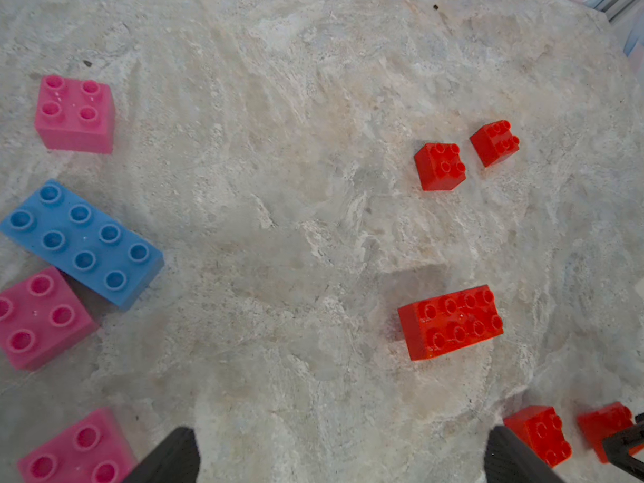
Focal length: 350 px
Relative to where the hand is now, is the long red block at (450,321) left or right? Answer in a sentence.
=> It's right for the long red block at (450,321).
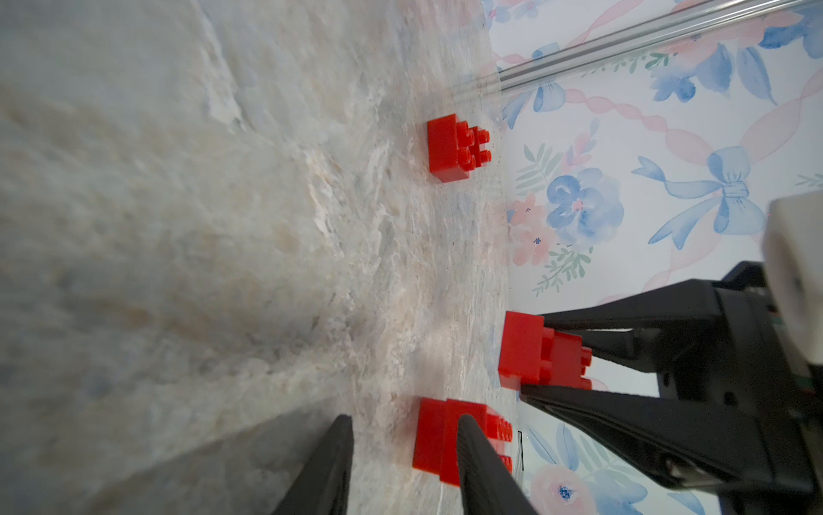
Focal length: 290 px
Relative to where the hand is now, is the long red block at (544,356) left or right? Answer in a sentence.
=> It's right for the long red block at (544,356).
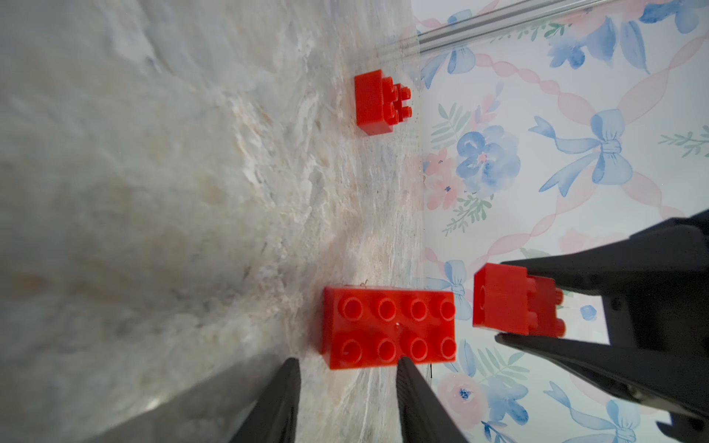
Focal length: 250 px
Relative to where the hand is now, is the long red block at (380,323) left or right? Answer in a sentence.
=> It's right for the long red block at (380,323).
